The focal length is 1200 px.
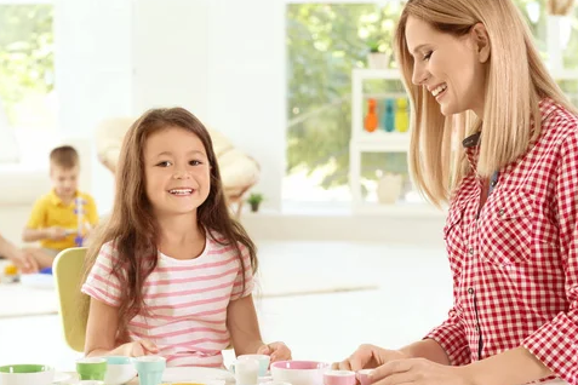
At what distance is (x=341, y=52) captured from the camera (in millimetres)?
9096

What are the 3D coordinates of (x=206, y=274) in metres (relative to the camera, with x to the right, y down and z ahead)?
(-0.16, 0.15, 2.26)

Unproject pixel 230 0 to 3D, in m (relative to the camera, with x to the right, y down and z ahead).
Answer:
(-0.42, -1.39, 8.70)

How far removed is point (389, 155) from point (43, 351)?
4945 millimetres

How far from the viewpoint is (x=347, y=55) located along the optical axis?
29.8ft

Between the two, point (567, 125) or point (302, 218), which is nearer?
point (567, 125)

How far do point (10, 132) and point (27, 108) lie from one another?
1284mm

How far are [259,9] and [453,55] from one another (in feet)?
22.9

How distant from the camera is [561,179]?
1735 millimetres

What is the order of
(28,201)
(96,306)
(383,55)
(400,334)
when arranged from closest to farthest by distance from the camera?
(96,306), (400,334), (28,201), (383,55)

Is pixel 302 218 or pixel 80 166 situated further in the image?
pixel 302 218

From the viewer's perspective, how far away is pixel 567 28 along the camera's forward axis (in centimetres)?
839

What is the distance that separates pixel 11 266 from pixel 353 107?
3.05 meters

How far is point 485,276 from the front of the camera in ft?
5.98

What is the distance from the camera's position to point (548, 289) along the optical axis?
5.85 ft

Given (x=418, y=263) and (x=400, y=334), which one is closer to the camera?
(x=400, y=334)

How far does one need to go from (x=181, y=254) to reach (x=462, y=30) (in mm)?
726

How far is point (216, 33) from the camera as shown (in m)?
8.75

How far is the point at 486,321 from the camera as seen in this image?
1830 mm

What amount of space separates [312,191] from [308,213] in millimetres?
375

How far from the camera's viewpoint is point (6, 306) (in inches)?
208

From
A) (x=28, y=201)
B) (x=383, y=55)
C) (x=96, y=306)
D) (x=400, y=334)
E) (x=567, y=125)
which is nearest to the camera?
(x=567, y=125)

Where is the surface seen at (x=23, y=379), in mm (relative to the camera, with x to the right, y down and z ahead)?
(-347, 245, 1567)
